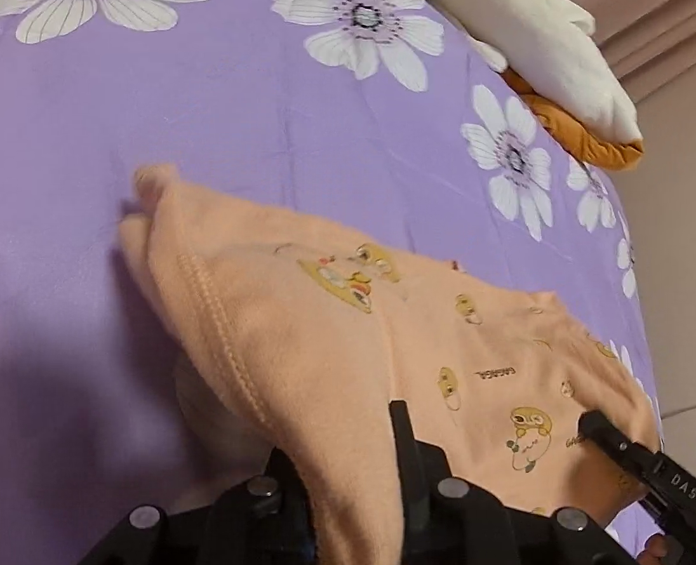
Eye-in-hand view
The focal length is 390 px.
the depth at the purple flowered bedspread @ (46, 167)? 14.5 centimetres from the camera.
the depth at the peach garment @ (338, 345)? 9.7 centimetres from the camera.
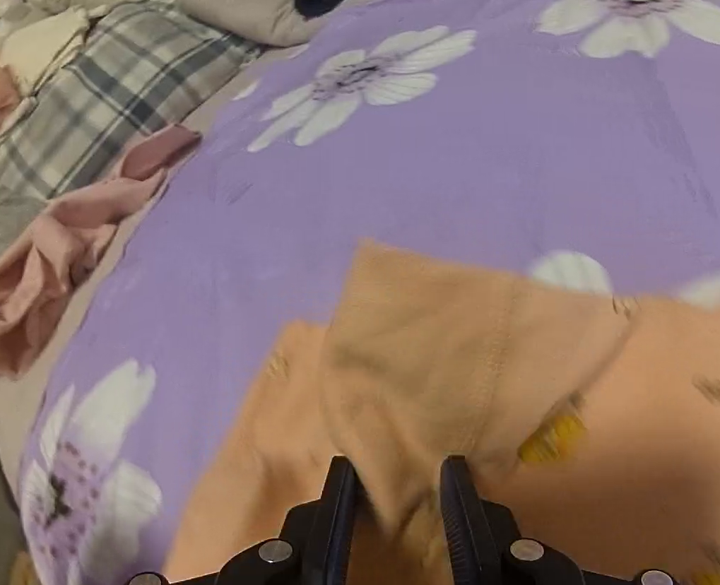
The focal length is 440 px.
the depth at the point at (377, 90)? 39.7 centimetres from the camera.
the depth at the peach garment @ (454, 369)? 13.0 centimetres from the camera.
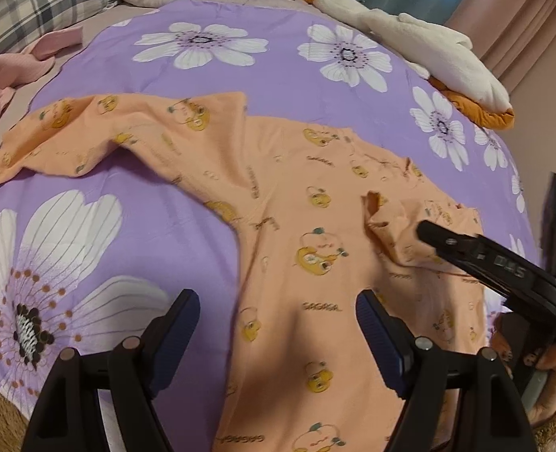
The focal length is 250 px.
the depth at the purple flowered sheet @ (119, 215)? 16.0 centimetres from the camera.
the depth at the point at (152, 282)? 14.8 centimetres from the camera.
